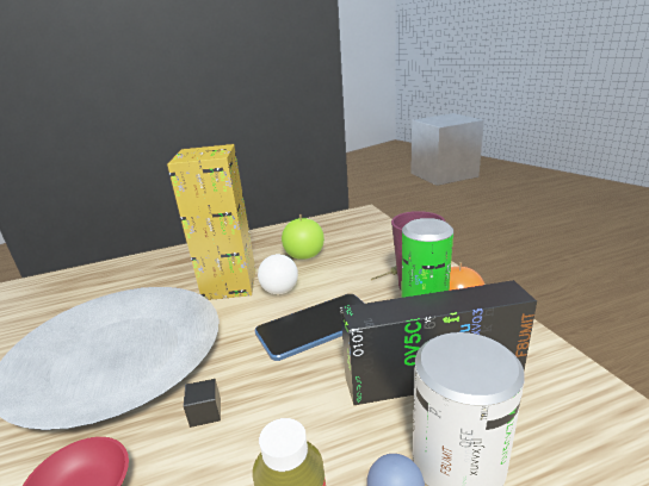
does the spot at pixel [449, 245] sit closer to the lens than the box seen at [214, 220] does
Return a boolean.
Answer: True
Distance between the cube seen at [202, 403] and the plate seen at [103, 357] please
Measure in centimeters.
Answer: 18.7
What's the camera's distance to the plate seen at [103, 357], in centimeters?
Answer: 50.5
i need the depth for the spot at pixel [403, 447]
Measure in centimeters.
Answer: 37.1
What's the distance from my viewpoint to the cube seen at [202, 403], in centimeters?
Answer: 39.6
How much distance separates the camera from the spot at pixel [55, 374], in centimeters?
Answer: 48.4
